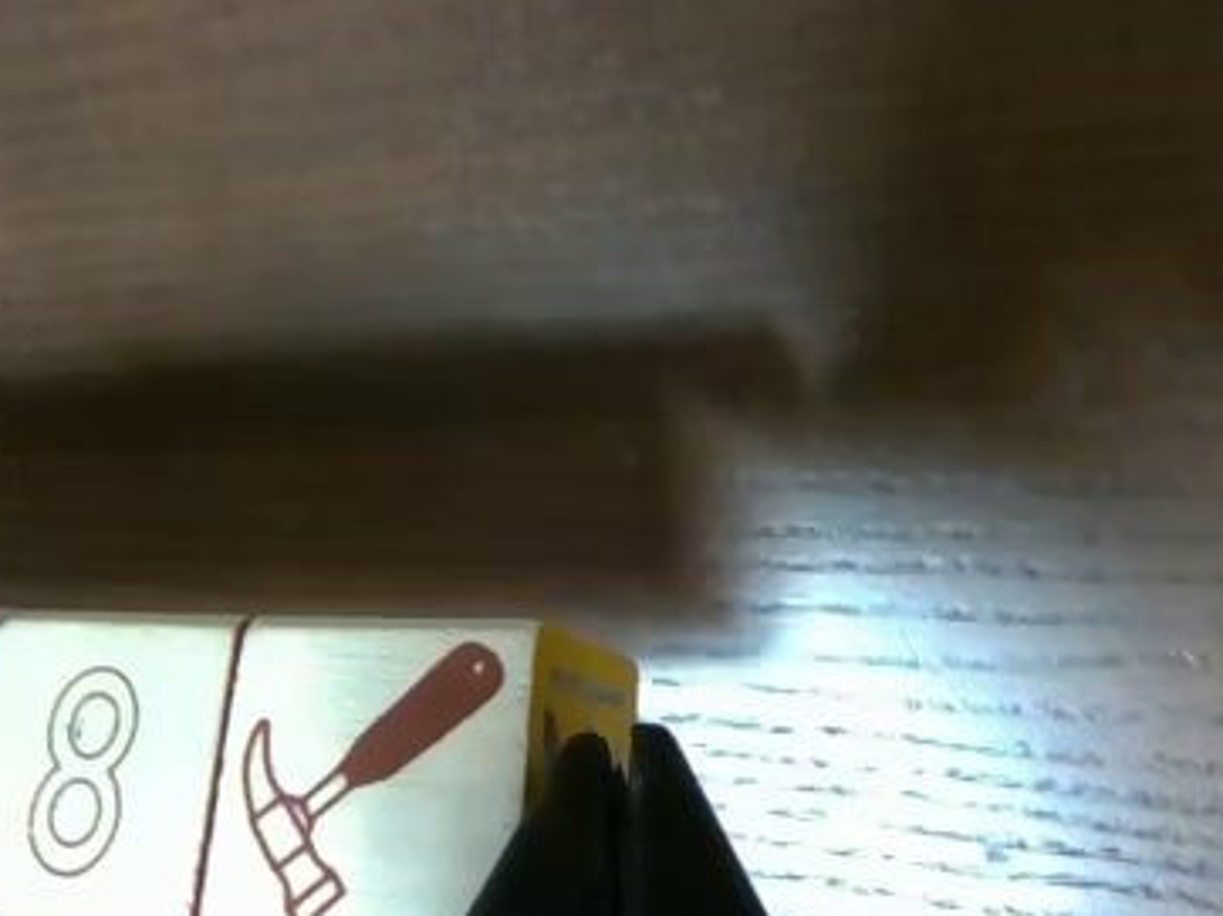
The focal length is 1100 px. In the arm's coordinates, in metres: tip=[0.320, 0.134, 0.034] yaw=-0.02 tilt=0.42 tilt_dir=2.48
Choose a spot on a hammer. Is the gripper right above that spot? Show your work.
Hammer: at (457, 684)
Where the gripper would land: (705, 647)
Offset right in the picture ≈ -0.012 m
Offset up in the picture ≈ 0.011 m (measured parallel to the ground, though from here the point appears below the landing spot)
Picture right, in the arm's axes = (cos(yaw), sin(yaw)) = (cos(-0.02), sin(-0.02)) = (1.000, -0.020)
Picture up, in the arm's axes = (-sin(yaw), cos(yaw)) = (0.020, 1.000)
Move = offset right × picture right + offset up × picture up = -0.012 × (1.000, -0.020) + 0.011 × (0.020, 1.000) = (-0.012, 0.011) m
Goal = tip + move = (0.320, 0.134) + (-0.012, 0.011) = (0.308, 0.145) m
Distance to move = √((-0.012)² + 0.011²) = 0.016 m
Lined up (within 0.02 m)? 0.016 < 0.02, so yes
